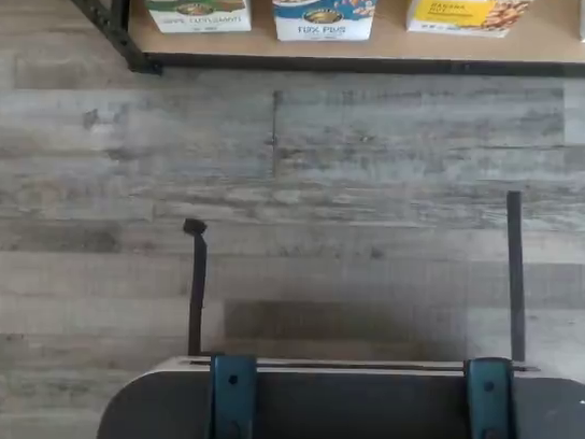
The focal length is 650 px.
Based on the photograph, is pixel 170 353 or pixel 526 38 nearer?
pixel 526 38

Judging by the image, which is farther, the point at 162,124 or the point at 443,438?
the point at 162,124

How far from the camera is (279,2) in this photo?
0.783 metres

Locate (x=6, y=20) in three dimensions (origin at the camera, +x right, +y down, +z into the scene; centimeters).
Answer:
(-44.1, -30.6, 100.7)

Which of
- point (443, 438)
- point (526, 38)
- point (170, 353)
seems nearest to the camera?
point (443, 438)

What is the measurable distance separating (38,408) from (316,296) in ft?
1.452

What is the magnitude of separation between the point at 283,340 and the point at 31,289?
0.385m

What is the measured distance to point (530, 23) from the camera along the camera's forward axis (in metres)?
0.887

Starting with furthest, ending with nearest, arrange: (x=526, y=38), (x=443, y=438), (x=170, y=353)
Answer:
(x=170, y=353) → (x=526, y=38) → (x=443, y=438)

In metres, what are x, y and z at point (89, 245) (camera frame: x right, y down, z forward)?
(-0.304, 0.039, 0.972)

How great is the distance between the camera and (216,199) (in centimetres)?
96.5

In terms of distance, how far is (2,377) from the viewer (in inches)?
37.96

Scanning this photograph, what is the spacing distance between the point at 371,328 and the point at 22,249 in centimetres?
53.5

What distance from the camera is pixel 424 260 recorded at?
3.085 ft

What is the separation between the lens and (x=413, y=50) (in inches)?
35.05

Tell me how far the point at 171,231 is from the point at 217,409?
1.361 feet

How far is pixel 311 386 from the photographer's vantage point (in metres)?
0.619

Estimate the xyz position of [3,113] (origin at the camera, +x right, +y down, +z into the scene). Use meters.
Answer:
(-0.441, -0.162, 0.995)

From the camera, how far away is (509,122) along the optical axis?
3.114 ft

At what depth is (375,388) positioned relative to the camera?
0.615 m

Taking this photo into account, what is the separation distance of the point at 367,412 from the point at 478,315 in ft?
1.228

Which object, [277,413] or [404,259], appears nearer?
[277,413]

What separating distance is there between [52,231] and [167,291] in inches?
7.75
